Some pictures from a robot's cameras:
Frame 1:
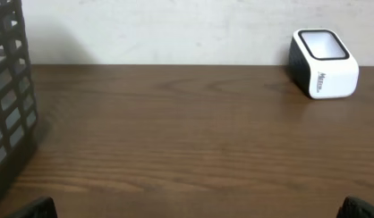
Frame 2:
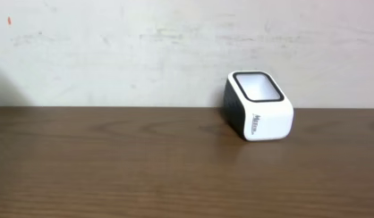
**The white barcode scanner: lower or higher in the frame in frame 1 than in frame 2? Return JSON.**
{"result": "higher"}

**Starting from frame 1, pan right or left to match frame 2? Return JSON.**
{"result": "right"}

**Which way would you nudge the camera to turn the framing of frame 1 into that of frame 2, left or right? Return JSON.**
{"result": "right"}

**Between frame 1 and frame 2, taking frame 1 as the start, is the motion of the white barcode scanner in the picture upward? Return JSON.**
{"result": "no"}

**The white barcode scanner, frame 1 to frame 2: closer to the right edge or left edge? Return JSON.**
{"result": "left edge"}

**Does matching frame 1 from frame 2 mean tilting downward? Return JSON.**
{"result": "yes"}

